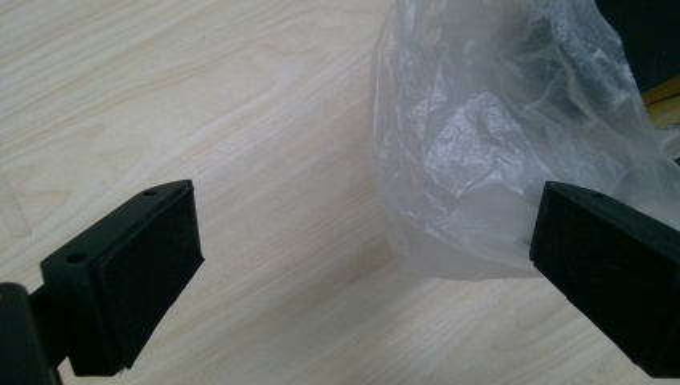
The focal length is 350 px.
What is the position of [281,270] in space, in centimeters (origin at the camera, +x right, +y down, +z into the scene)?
(-2.7, 3.6, 16.1)

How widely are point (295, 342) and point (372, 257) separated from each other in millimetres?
51

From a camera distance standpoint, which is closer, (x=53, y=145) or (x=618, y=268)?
(x=618, y=268)

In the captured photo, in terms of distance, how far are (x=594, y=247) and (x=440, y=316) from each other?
9.3 cm

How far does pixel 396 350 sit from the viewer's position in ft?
0.505

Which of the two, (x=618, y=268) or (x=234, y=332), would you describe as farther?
(x=234, y=332)

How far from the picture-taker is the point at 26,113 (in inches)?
6.99

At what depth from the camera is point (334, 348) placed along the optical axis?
0.155m

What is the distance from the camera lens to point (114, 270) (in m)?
0.063

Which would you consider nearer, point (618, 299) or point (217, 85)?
point (618, 299)

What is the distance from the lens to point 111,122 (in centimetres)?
17.6

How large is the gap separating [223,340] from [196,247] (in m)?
0.082

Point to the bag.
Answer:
(481, 145)

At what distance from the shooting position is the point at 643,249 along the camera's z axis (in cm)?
6.4

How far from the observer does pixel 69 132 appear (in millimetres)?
175

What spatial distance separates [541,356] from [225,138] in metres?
0.178

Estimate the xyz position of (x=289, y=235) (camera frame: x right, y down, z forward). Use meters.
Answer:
(-0.024, 0.020, 0.164)

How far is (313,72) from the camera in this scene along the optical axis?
0.178 metres
